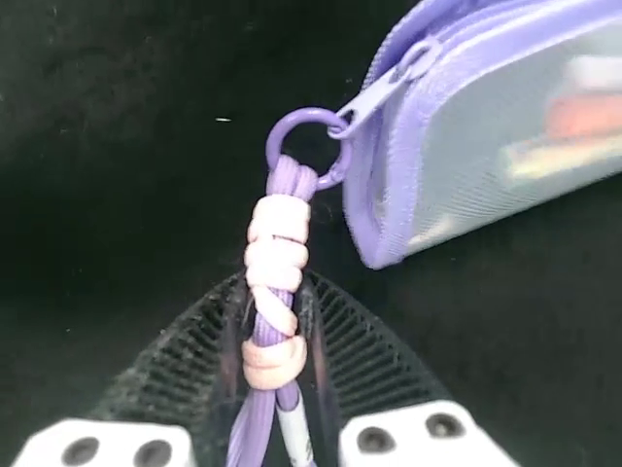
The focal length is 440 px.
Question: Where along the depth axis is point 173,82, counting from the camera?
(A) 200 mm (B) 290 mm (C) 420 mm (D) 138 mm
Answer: A

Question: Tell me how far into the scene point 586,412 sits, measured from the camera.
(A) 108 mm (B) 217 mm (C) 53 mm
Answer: B

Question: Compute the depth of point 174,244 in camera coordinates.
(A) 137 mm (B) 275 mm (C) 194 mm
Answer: C

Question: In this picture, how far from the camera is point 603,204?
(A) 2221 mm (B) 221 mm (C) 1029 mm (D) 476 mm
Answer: B

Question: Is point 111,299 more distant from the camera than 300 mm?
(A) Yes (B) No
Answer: B

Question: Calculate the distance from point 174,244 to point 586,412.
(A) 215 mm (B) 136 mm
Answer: A

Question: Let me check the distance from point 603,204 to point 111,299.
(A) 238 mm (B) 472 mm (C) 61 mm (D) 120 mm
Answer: A

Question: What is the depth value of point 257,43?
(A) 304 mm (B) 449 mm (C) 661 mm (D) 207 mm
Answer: D

